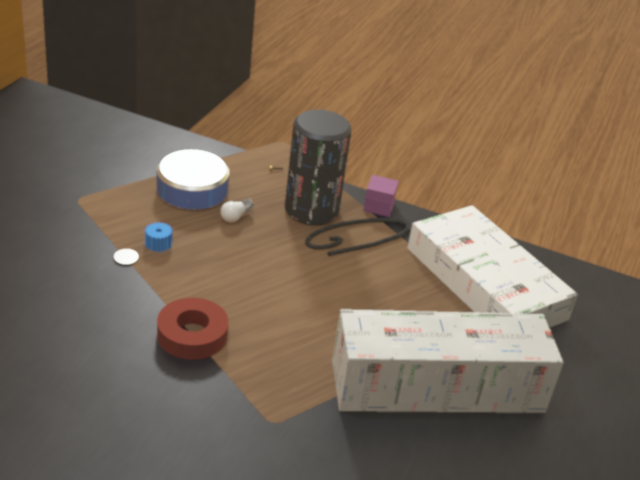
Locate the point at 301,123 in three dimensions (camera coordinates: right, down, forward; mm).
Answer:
(-21, -130, 1073)

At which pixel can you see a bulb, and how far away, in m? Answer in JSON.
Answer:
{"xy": [235, 209], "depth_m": 1.102}

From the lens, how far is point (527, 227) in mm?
2634

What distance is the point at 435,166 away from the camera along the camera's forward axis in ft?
9.307

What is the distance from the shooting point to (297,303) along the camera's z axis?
1014 mm

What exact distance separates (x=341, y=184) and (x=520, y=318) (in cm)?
28.6

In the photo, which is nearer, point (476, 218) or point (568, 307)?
point (568, 307)

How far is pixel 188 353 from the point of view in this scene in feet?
3.035

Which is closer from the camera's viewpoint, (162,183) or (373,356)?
(373,356)

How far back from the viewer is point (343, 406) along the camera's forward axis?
35.16 inches

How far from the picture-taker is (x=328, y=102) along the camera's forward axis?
307.8cm

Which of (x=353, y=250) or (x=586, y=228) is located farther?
(x=586, y=228)

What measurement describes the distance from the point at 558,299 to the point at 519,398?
145mm

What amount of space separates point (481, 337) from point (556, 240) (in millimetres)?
1771

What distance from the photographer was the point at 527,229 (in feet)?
8.616

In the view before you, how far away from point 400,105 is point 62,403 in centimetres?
237.4

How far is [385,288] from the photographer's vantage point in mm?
1050

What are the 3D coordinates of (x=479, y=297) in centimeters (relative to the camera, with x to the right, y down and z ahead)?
(16.9, 6.1, 102.0)
